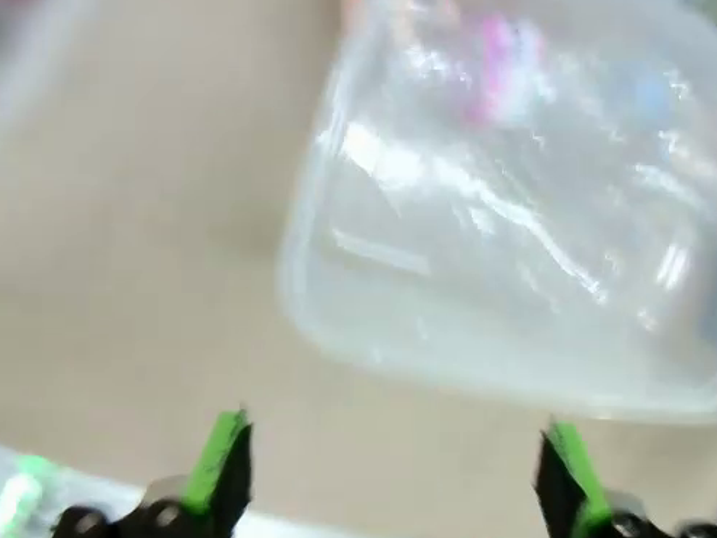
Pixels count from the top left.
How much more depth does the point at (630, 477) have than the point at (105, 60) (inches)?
by 8.8 inches
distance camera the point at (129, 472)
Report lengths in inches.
I'd estimate 15.6 inches.
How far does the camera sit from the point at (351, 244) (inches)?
Somewhere near 15.4 inches.
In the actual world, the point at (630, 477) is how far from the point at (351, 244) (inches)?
Looks like 17.8 inches.
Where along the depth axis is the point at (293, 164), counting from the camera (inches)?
14.4 inches or so.
